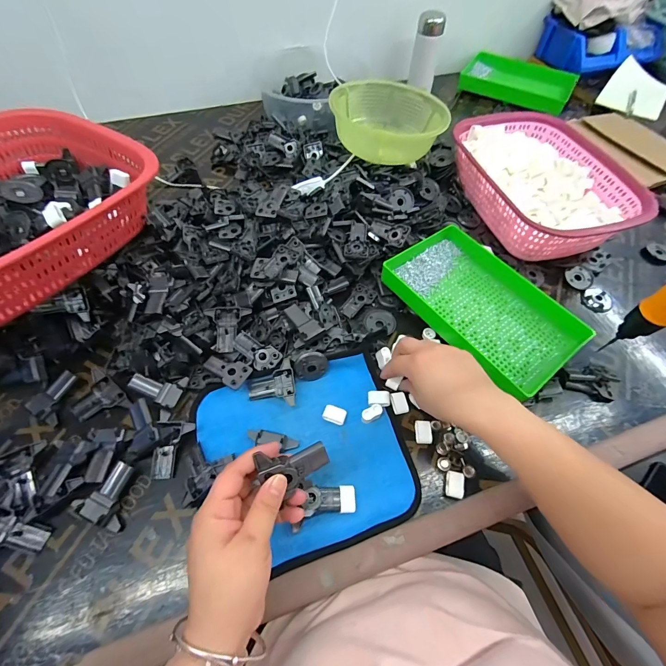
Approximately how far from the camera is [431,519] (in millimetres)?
355

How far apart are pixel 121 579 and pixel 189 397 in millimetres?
183

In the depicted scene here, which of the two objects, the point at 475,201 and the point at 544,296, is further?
the point at 475,201

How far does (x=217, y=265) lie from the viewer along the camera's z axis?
46.9cm

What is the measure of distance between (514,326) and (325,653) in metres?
0.407

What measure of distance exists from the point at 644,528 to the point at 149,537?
434 millimetres

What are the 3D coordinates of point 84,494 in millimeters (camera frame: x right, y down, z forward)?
(-255, 166, 356)

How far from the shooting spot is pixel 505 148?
592 millimetres

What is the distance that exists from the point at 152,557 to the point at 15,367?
0.278 m

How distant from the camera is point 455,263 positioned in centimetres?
51.7

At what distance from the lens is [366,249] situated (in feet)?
1.612

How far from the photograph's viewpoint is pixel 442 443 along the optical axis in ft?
1.302

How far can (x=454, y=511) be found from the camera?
0.359 meters

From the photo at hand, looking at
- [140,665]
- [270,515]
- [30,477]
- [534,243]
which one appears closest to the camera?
[270,515]

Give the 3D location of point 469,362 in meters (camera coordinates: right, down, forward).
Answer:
(0.146, 0.031, 0.369)

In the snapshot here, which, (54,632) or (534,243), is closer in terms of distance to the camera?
(54,632)

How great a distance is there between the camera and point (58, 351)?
1.411 ft

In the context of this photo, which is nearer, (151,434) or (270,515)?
(270,515)

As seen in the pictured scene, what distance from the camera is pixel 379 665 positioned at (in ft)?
0.828

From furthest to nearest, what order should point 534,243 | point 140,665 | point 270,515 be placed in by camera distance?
point 534,243 → point 140,665 → point 270,515

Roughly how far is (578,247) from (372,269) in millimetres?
309

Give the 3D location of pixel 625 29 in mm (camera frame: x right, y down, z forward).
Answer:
(684, -711, 811)

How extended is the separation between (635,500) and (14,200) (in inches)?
28.19
